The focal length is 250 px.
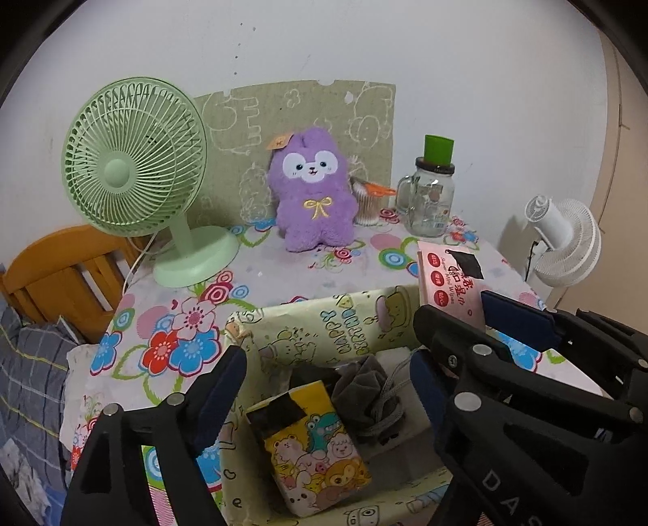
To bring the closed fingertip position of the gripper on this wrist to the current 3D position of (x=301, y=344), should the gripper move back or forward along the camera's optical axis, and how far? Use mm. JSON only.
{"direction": "forward", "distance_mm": 70}

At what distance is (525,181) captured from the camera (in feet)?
1.77

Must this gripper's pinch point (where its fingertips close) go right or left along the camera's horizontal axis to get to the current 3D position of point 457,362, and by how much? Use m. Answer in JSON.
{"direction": "right", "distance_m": 0.046}

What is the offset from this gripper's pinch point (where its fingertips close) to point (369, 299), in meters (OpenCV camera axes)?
(0.033, -0.022, 0.058)

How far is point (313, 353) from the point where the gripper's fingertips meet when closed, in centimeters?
8.4

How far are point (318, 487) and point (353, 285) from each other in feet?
0.88

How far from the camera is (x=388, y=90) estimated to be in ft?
1.21

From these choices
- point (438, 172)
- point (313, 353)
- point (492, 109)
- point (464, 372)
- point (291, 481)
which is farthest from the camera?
point (492, 109)

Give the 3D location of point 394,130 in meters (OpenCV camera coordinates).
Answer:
(0.138, -0.311, 0.428)

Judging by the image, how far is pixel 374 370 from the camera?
0.15 m

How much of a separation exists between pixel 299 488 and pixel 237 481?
3.3 centimetres

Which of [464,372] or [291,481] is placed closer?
[464,372]

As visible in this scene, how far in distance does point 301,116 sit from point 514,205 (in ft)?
2.22

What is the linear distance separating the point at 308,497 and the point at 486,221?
77.1 centimetres

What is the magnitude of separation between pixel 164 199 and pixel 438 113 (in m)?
0.54

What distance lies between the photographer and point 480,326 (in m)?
0.12

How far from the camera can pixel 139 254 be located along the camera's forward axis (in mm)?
437

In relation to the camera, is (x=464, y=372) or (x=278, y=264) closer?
(x=464, y=372)

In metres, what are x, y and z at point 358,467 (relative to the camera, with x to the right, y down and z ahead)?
(0.018, 0.105, 0.113)

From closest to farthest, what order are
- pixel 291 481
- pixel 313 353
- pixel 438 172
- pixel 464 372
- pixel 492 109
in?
pixel 464 372, pixel 291 481, pixel 313 353, pixel 438 172, pixel 492 109

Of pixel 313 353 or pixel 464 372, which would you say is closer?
pixel 464 372

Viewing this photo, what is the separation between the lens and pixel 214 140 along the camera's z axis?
1.239ft

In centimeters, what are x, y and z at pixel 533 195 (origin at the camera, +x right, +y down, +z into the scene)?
(68.5, -29.0, 57.7)

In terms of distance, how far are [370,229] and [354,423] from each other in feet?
1.24

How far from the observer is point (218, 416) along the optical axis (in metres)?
0.07

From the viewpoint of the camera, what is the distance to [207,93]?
1.031 feet

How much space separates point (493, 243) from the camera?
0.68 meters
